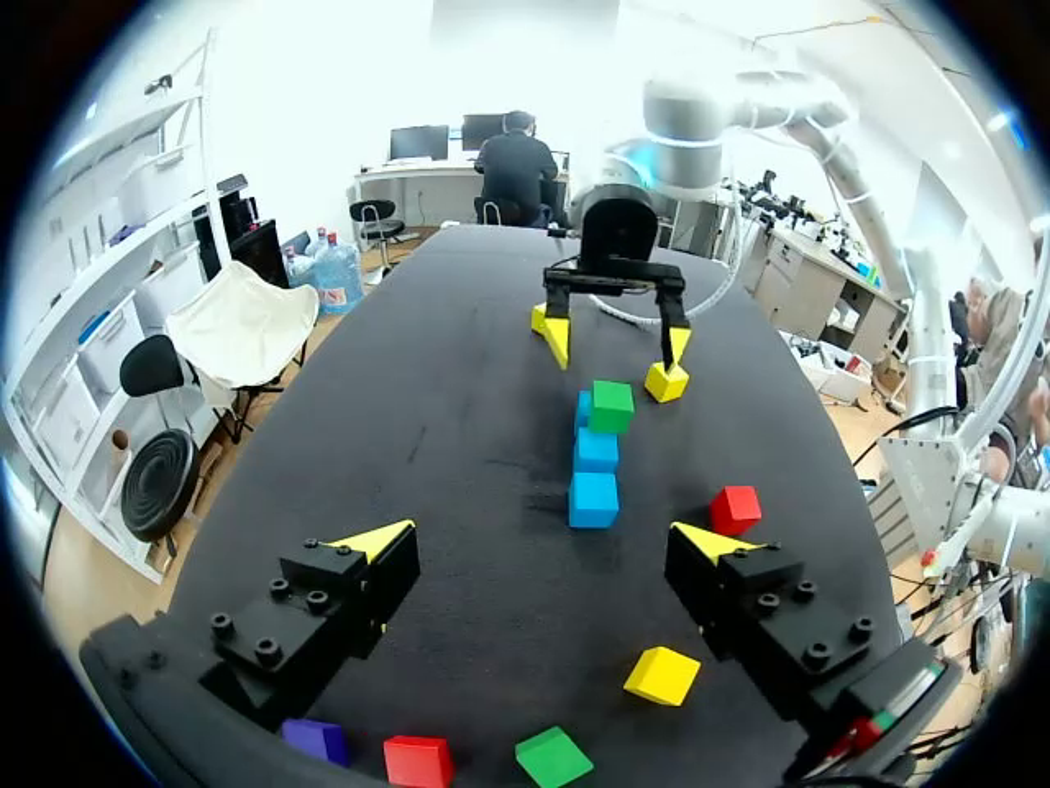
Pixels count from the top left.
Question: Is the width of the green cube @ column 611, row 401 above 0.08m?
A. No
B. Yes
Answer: A

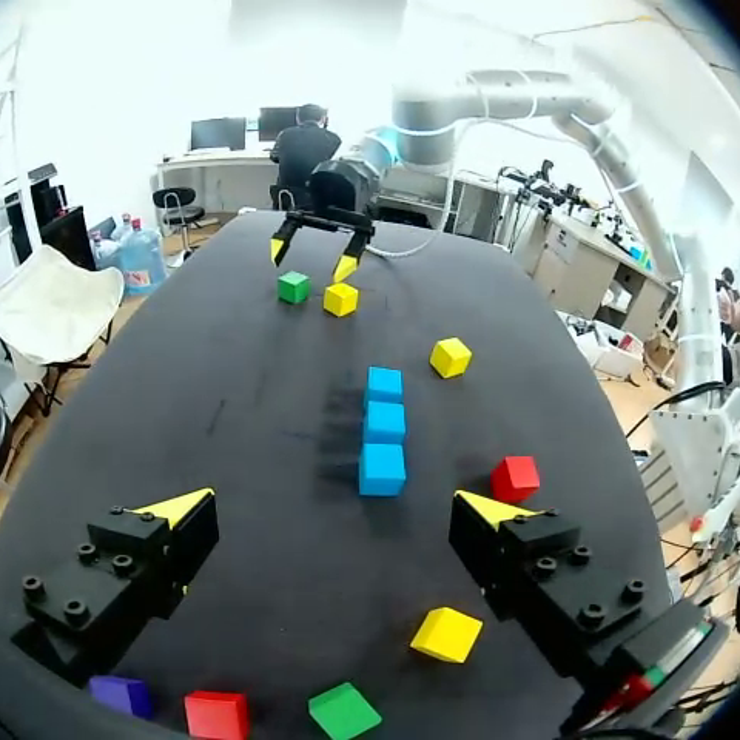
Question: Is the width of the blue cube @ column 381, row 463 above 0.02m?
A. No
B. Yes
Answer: B

